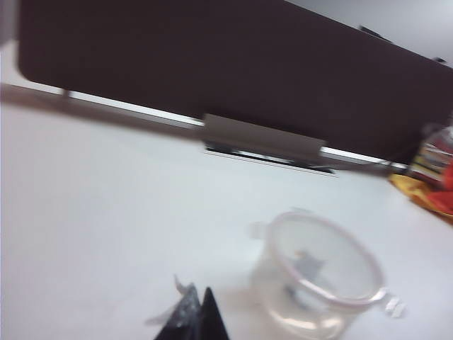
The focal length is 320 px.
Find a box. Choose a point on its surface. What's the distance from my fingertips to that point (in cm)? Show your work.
Where the fingertips would meet: at (201, 299), depth ≈ 9.5 cm
Box: at (283, 312), depth ≈ 41.1 cm
Forward = object depth - fingertip depth = 41.1 - 9.5 = 31.6 cm
Right of the fingertips ≈ 7.4 cm
Down from the fingertips ≈ 14.2 cm
Straight-line distance = sqrt(forward^2 + right^2 + down^2) = sqrt(31.6^2 + 7.4^2 + 14.2^2) = 35.4 cm
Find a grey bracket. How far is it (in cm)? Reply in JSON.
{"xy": [262, 140], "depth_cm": 85.0}
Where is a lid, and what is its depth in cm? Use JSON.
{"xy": [322, 258], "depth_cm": 41.5}
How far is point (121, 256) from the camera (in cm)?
40.2
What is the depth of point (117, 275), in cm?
37.6
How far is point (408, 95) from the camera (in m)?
0.894
